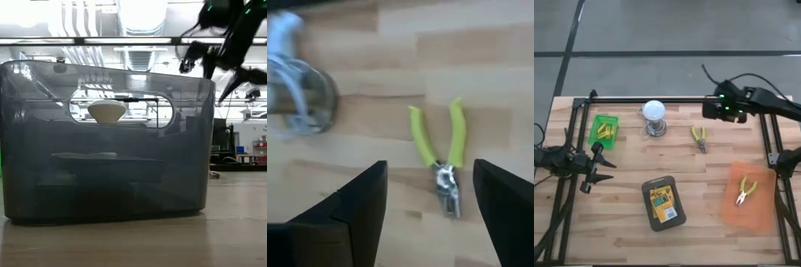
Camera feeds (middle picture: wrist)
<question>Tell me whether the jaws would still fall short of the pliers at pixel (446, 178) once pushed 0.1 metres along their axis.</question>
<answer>Yep.</answer>
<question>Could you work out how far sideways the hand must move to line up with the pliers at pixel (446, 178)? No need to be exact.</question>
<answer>0.03 metres right.</answer>
